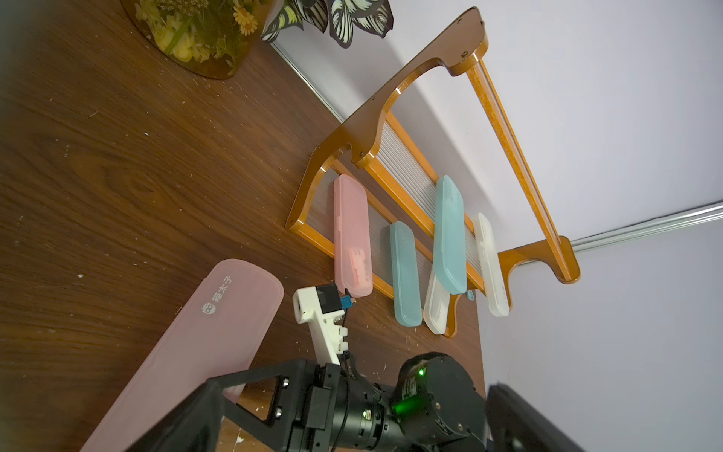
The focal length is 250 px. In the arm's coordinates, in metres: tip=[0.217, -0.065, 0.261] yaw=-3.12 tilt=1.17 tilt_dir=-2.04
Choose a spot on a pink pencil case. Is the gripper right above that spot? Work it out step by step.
Pink pencil case: at (352, 248)
Where the gripper would land: (178, 388)
Error right in the image ≈ 0.200 m
Error up in the image ≈ 0.198 m
Image right, in the arm's axes = (cos(yaw), sin(yaw)) = (cos(-3.12), sin(-3.12)) = (-1.000, -0.022)
Image up, in the arm's axes = (-sin(yaw), cos(yaw)) = (0.022, -1.000)
Move = error right · image right + error up · image up = 0.200 · (-1.000, -0.022) + 0.198 · (0.022, -1.000) = (-0.196, -0.202) m
Goal = tip + move = (0.217, -0.065) + (-0.196, -0.202) = (0.021, -0.267) m
Distance to move = √((-0.196)² + (-0.202)²) = 0.281 m
Lined up (within 0.02 m)? 0.281 ≥ 0.02, so no
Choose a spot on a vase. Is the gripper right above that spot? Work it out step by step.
Vase: at (204, 33)
Where the gripper would land: (178, 388)
Error right in the image ≈ -0.086 m (measured in the arm's xy plane; from this camera angle, the point appears right of the landing spot)
Error up in the image ≈ 0.370 m
Image right, in the arm's axes = (cos(yaw), sin(yaw)) = (cos(-3.12), sin(-3.12)) = (-1.000, -0.022)
Image up, in the arm's axes = (-sin(yaw), cos(yaw)) = (0.022, -1.000)
Move = error right · image right + error up · image up = -0.086 · (-1.000, -0.022) + 0.370 · (0.022, -1.000) = (0.094, -0.368) m
Goal = tip + move = (0.217, -0.065) + (0.094, -0.368) = (0.311, -0.433) m
Distance to move = √(0.094² + (-0.368)²) = 0.380 m
Lined up (within 0.02 m)? 0.380 ≥ 0.02, so no
